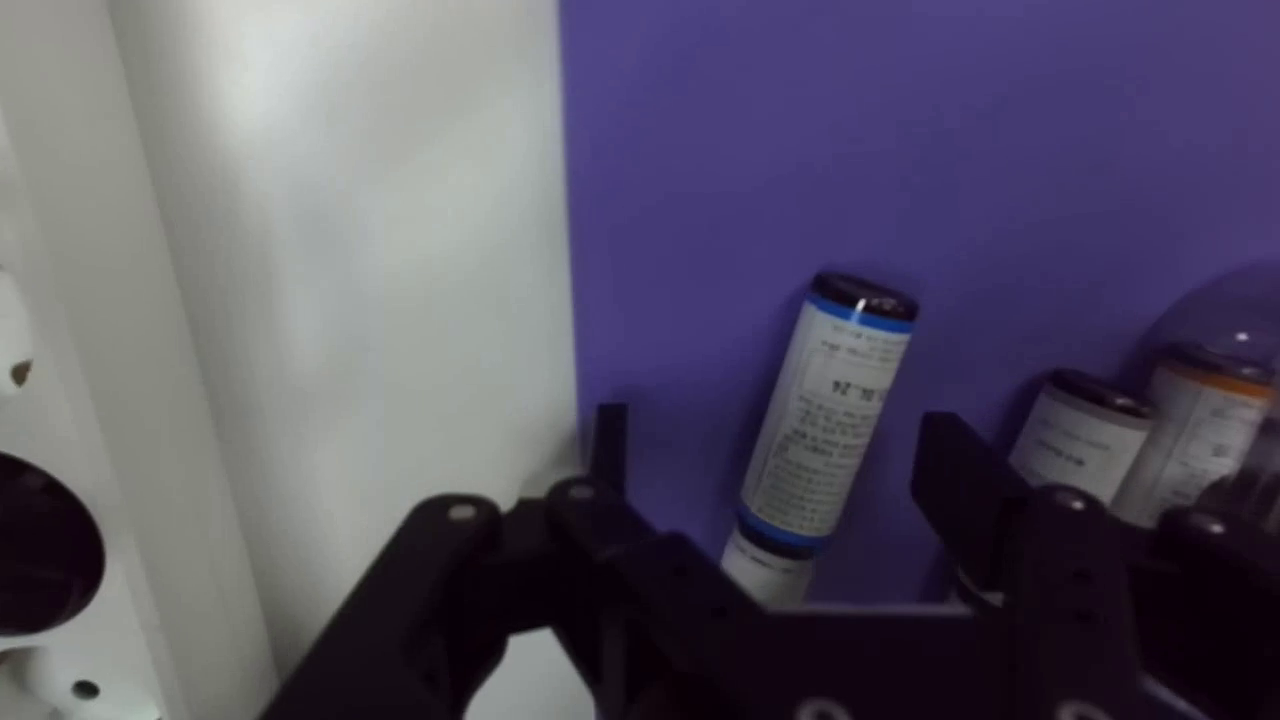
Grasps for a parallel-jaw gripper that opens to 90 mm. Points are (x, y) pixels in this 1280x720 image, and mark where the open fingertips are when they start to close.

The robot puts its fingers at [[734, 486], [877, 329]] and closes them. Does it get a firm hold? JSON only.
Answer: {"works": false, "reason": "too_narrow"}

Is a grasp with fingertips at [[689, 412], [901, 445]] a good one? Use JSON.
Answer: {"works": true}

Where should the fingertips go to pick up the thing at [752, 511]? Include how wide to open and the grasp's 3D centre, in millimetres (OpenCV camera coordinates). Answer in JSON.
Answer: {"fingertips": [[711, 410], [881, 445]], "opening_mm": 44, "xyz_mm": [37, 16, 178]}

